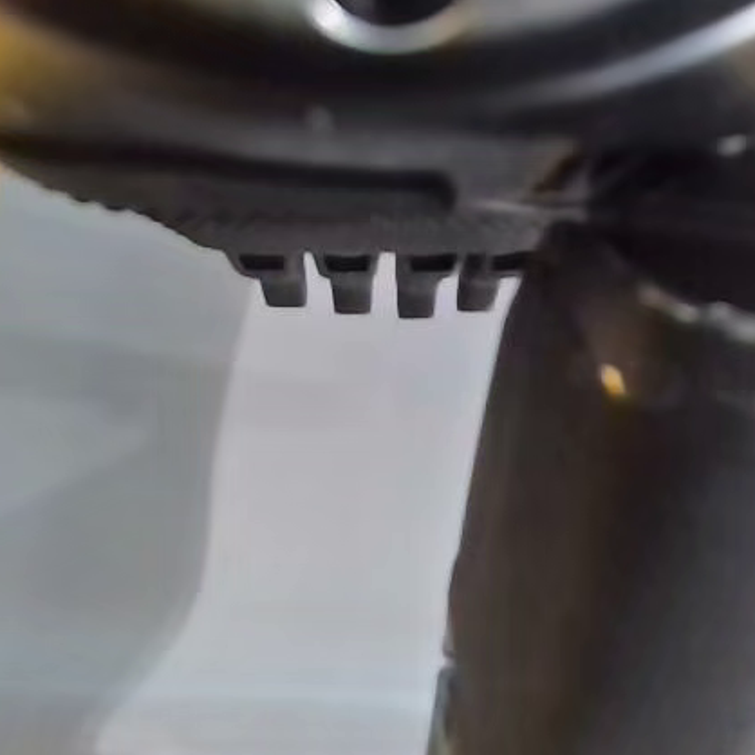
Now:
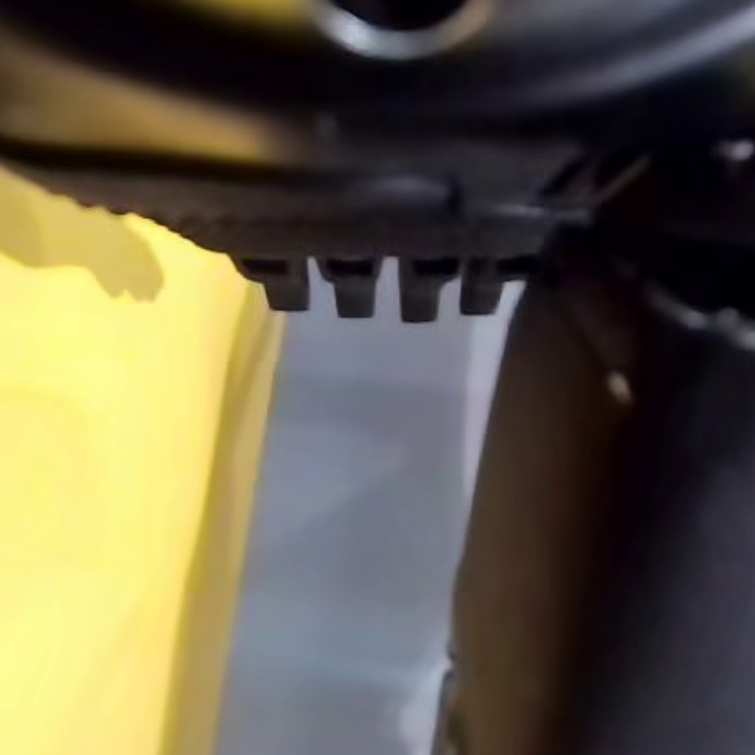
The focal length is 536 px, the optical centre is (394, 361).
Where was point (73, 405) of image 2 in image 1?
out of view
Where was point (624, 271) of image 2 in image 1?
on the gripper
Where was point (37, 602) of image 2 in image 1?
out of view
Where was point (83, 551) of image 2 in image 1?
out of view
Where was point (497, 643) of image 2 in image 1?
on the gripper
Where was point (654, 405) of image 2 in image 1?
on the gripper
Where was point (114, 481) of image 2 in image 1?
out of view
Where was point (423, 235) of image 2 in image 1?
on the gripper
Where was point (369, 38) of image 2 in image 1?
moved
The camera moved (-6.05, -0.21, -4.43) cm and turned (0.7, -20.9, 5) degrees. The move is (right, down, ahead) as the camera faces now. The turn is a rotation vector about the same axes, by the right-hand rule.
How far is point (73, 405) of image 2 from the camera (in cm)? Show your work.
Match in image 1: out of view, so can't triangulate
Depth by eye ≈ 16.7 cm
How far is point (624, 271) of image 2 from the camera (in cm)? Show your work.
Match in image 1: it moves with the camera, so can't triangulate
Depth by eye ≈ 4.6 cm
